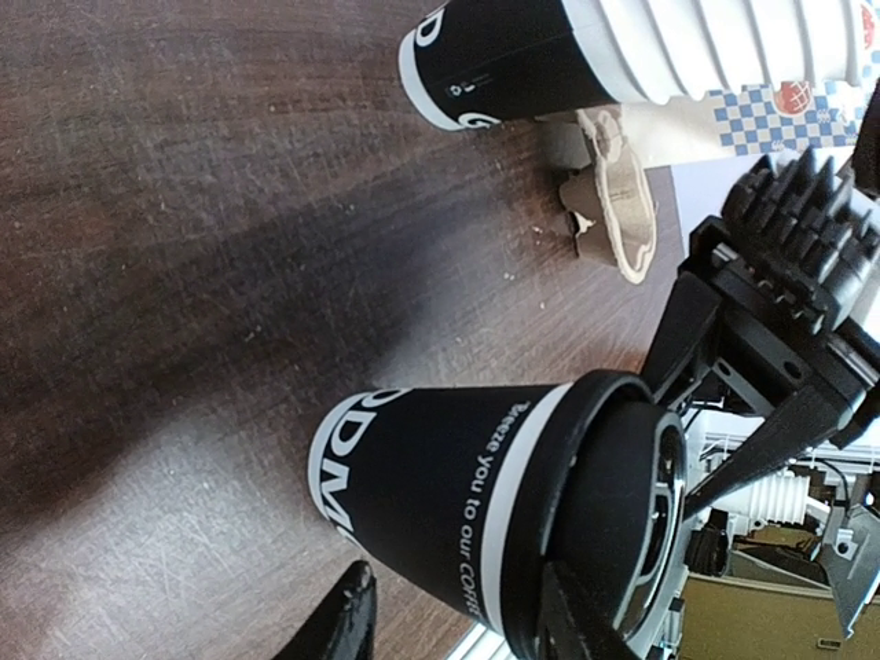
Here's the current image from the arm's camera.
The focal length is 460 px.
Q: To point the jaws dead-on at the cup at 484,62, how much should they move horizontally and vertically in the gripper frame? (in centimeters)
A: right 1 centimeter / up 12 centimeters
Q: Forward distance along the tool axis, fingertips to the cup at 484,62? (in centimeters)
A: 14 centimeters
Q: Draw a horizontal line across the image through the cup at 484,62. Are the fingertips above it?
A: no
